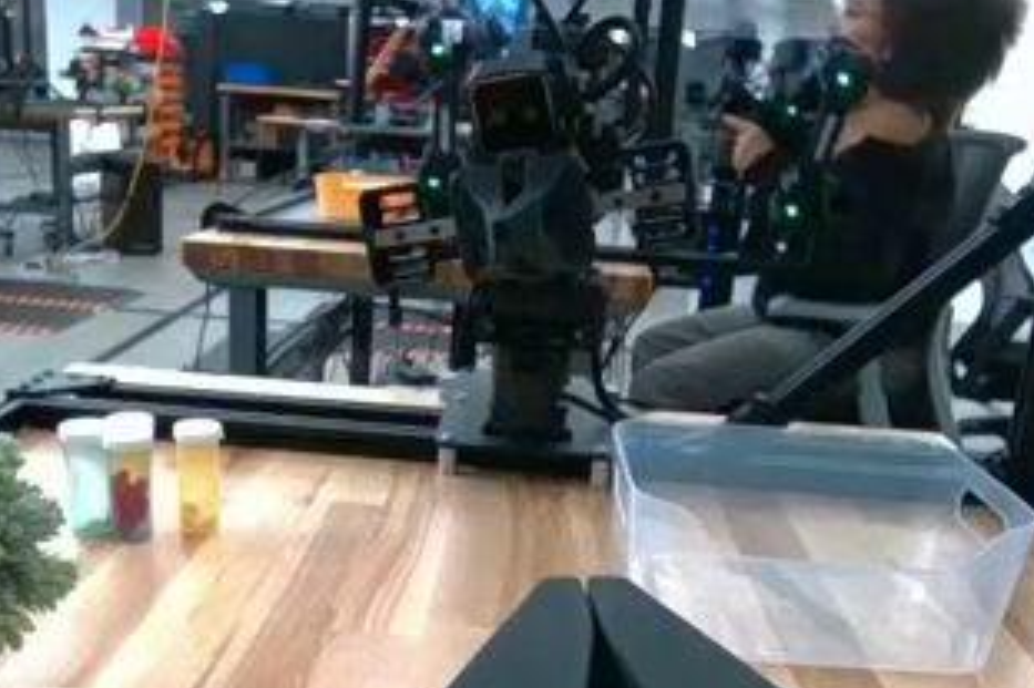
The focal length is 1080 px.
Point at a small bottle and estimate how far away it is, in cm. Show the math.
Position in the image: (197, 433)
Edges: (197, 420), (197, 533)
Apparent size = 533 - 420 = 113 px
Actual size ≈ 6.4 cm
Depth = focal length · actual size / apparent size = 1080 · 6.4 / 113 = 61.2 cm
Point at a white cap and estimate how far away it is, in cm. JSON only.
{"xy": [131, 430], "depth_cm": 58.9}
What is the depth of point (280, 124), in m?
4.78
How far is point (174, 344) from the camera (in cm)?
391.7
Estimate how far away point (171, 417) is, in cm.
76.7
